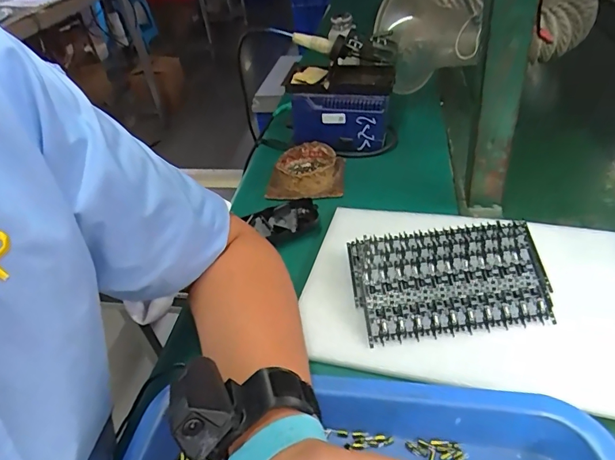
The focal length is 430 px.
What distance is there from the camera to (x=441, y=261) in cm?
41.9

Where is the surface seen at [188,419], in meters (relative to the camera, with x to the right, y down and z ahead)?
(-0.064, 0.101, 0.230)

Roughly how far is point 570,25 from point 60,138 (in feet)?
2.10

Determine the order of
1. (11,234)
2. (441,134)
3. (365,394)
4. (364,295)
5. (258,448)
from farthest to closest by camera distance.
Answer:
1. (441,134)
2. (364,295)
3. (365,394)
4. (258,448)
5. (11,234)

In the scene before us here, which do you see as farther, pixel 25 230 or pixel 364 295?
pixel 364 295

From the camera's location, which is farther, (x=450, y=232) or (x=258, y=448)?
(x=450, y=232)

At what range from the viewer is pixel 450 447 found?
32.6 cm

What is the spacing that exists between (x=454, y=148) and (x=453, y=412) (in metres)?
0.42

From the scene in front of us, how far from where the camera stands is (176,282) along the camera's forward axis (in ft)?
1.19

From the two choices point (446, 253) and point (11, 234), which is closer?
point (11, 234)

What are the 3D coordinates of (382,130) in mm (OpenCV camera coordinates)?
(110, -147, 636)

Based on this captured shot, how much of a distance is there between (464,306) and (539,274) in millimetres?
79

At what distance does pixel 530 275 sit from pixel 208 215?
0.30 meters

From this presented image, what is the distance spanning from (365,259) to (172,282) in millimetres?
187

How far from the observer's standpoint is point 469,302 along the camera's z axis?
0.40 meters

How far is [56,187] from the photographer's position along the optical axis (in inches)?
9.87

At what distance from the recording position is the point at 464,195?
55.5 cm

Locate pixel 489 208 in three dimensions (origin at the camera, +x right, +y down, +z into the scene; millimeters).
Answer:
(221, -26, 524)

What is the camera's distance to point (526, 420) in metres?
0.31

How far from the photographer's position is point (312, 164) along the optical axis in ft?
2.12

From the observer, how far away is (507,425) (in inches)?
12.30

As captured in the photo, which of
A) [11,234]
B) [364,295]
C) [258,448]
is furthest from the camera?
[364,295]

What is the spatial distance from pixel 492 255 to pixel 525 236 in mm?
41
